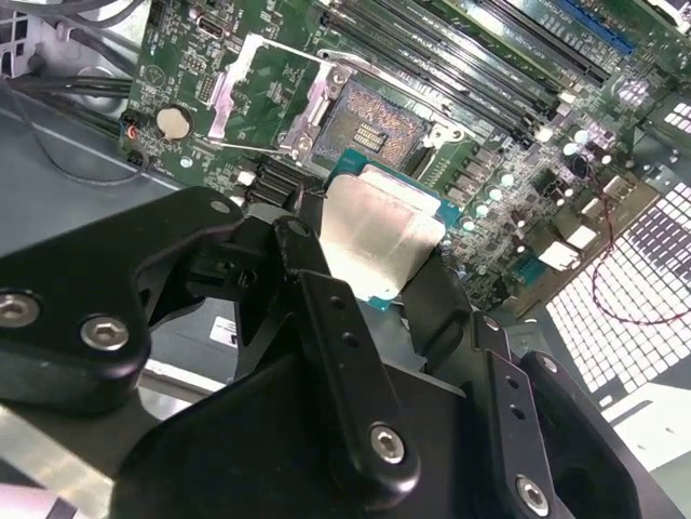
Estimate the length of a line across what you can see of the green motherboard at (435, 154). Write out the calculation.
Actual span ≈ 31.4 cm
Opposite edges: (149, 154), (629, 154)
Span in pixels = 629 - 149 = 480 px
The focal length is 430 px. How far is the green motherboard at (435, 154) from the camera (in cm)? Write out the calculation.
Depth = focal length * actual span / span in pixels = 430 * 31.4 / 480 = 28.1 cm
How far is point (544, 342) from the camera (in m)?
0.289
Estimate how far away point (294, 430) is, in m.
0.065
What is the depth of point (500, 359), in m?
0.099
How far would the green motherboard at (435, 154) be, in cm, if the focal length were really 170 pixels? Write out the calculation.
Depth = focal length * actual span / span in pixels = 170 * 31.4 / 480 = 11.1 cm
